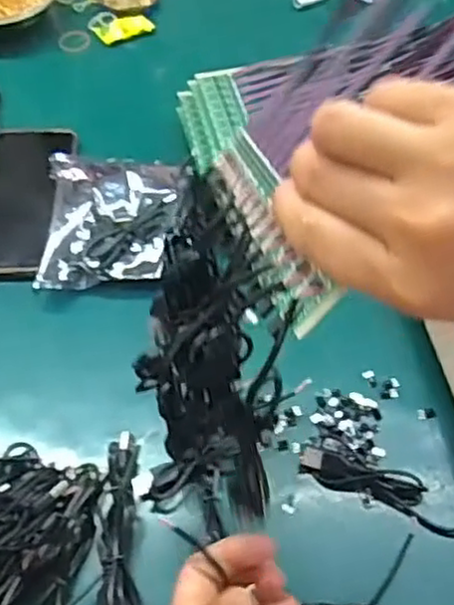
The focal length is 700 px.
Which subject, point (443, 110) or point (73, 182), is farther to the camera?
point (73, 182)

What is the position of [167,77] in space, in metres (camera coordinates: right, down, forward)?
(-0.059, -0.225, 0.703)

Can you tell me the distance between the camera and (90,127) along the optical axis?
65.4 cm

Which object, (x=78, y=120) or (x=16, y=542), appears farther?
(x=78, y=120)

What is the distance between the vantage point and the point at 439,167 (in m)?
0.206

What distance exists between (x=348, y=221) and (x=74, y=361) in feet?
1.127

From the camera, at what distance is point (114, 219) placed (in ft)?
1.844

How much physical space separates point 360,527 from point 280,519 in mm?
51

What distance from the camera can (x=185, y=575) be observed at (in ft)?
1.078

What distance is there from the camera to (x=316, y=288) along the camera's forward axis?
0.247 meters

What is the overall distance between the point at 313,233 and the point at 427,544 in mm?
278

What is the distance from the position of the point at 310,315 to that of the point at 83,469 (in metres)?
0.269

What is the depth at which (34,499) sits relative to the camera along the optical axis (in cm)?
42.6

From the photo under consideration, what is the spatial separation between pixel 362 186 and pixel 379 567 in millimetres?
280

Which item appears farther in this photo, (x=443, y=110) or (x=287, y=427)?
(x=287, y=427)

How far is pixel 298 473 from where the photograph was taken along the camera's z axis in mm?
463

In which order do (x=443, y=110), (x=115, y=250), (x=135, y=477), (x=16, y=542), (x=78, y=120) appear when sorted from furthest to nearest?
1. (x=78, y=120)
2. (x=115, y=250)
3. (x=135, y=477)
4. (x=16, y=542)
5. (x=443, y=110)

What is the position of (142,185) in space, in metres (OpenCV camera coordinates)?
(-0.069, -0.097, 0.582)

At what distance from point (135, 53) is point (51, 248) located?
0.904 feet

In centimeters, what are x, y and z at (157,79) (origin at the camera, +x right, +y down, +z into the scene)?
(-6.8, -22.2, 69.8)

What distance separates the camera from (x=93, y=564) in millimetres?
431

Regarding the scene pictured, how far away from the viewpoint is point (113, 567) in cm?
40.8

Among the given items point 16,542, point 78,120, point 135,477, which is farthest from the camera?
point 78,120
